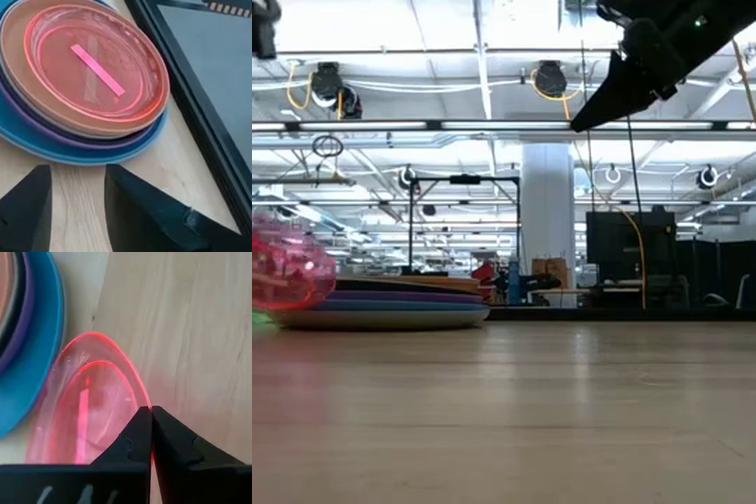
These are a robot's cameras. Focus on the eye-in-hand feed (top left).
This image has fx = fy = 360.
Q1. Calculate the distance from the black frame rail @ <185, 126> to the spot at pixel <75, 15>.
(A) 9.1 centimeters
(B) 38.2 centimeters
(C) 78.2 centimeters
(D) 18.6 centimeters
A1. (D) 18.6 centimeters

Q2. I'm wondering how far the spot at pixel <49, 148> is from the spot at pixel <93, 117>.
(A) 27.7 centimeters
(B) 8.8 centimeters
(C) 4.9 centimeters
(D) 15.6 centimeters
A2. (C) 4.9 centimeters

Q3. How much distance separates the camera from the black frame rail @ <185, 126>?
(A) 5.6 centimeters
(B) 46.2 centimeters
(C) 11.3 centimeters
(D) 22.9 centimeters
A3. (B) 46.2 centimeters

